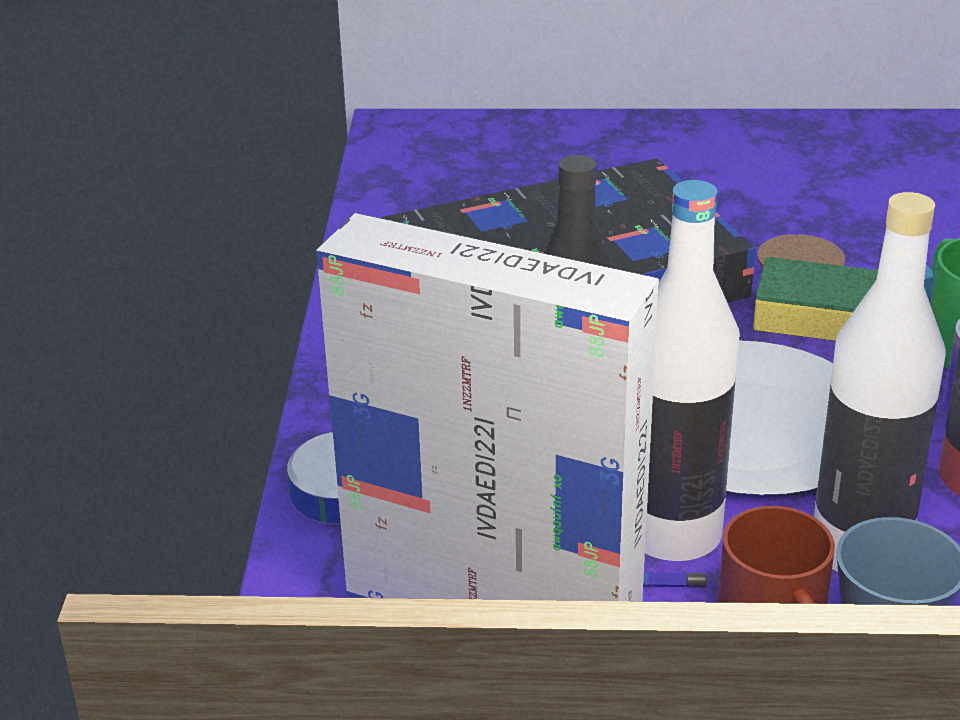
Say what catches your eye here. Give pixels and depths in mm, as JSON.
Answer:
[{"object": "box", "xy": [486, 417], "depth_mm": 1053}, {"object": "bottle", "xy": [690, 388], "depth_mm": 1151}]

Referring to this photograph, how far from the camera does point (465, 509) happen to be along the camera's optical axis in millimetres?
1106

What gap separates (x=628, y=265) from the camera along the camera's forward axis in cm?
149.7

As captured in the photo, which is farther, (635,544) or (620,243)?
(620,243)

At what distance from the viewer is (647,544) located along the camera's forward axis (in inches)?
49.01

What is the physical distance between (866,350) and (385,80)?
0.909m

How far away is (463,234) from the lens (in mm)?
1550

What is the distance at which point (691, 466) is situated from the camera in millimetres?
1192

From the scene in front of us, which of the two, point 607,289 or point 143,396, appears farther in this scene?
point 143,396

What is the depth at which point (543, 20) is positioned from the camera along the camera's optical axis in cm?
183.7

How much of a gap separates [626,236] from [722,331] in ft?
1.349

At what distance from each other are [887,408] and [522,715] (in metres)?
0.428

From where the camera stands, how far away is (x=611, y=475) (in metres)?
1.034

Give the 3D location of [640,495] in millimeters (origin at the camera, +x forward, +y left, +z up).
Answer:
(1081, -107, -90)

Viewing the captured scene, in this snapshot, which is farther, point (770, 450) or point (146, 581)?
point (146, 581)

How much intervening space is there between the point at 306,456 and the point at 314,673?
19.43 inches

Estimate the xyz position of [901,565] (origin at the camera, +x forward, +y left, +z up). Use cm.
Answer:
(117.3, -30.5, -14.9)

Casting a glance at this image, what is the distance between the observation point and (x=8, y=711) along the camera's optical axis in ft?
6.684
